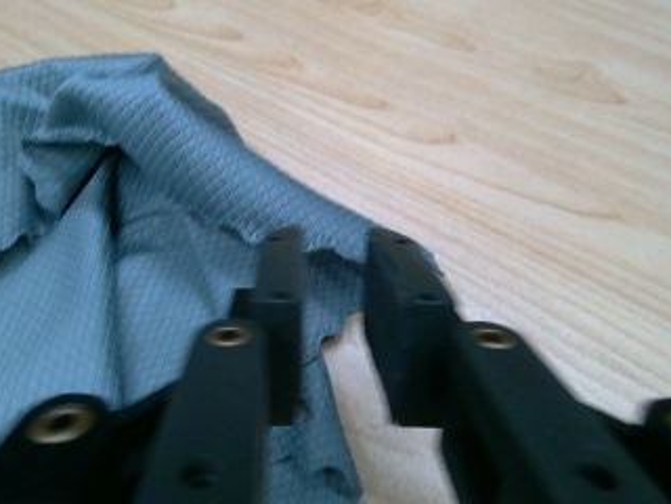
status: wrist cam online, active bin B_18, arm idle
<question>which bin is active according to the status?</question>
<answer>The active bin is B_18.</answer>
<question>Depth reading at the point at (30, 164)? Give it in cm.</question>
<answer>Approximately 14.3 cm.</answer>
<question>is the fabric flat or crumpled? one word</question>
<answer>Crumpled</answer>
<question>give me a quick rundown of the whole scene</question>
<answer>A blue cloth with a fine diamond-like texture lies bunched up on the left side of a light wood-grain surface. Two dark gripper fingers reach in from the bottom, over the edge of the cloth. The rest of the surface in view is bare.</answer>
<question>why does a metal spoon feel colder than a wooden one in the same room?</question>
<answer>Metal conducts heat away from your hand faster than wood does.</answer>
<question>What's the distance from my viewpoint to the cloth near (45, 261)? Give it in cm.</question>
<answer>Approximately 13.5 cm.</answer>
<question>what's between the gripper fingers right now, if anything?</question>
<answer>Part of a blue textured cloth is between the fingers.</answer>
